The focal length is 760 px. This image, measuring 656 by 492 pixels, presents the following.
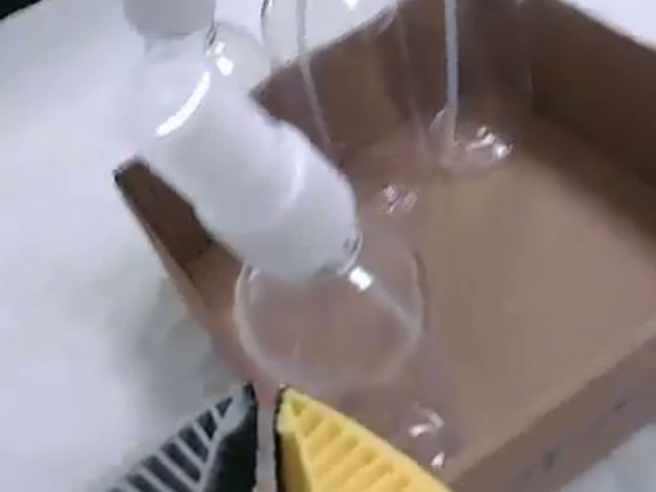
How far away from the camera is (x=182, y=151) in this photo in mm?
106

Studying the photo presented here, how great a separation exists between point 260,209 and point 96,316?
0.178 metres

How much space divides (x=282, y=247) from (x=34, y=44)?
334mm

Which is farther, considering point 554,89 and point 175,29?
point 554,89

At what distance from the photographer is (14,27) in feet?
1.376

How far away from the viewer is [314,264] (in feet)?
0.431

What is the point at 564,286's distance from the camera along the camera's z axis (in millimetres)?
239

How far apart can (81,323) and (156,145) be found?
188 millimetres

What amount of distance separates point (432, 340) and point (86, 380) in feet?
0.391

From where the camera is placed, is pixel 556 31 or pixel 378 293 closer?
pixel 378 293

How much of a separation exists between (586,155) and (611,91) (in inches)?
1.20

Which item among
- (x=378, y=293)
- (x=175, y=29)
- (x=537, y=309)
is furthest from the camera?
(x=537, y=309)

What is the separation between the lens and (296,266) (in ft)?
0.428

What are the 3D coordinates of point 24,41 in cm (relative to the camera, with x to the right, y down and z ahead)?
(-16.5, -11.1, 40.9)

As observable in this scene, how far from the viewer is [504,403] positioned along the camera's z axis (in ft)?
0.719

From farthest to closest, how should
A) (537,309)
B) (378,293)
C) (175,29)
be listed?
(537,309), (175,29), (378,293)

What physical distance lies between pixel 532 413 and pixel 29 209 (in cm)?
24.1

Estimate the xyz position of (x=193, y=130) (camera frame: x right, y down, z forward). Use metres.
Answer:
(-0.019, -0.016, 0.105)

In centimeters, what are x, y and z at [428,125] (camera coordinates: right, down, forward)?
(3.5, -4.2, 26.6)

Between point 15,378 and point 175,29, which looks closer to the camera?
point 175,29

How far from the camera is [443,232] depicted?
26.2 centimetres

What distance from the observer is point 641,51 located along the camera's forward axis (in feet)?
0.737

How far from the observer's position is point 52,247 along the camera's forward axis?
0.305 m
